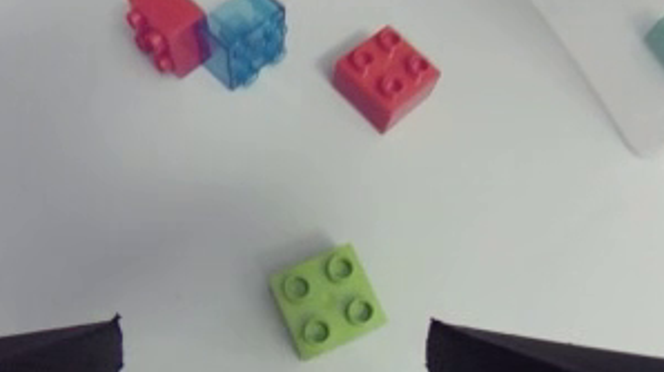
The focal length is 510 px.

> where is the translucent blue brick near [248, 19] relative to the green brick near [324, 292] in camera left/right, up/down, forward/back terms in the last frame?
1.1 in left, 4.0 in up and 0.7 in forward.
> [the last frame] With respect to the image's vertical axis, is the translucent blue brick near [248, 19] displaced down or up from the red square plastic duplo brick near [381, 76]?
Up.
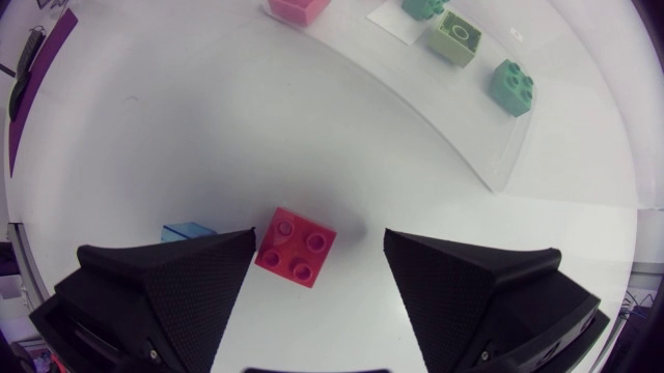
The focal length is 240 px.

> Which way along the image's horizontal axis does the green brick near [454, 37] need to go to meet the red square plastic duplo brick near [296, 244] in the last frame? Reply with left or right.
Left.
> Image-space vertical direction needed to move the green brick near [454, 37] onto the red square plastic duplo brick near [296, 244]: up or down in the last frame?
Down.
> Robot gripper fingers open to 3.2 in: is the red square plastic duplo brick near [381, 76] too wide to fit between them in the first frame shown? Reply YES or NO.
NO.
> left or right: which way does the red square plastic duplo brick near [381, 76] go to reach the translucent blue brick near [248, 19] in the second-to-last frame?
Left.
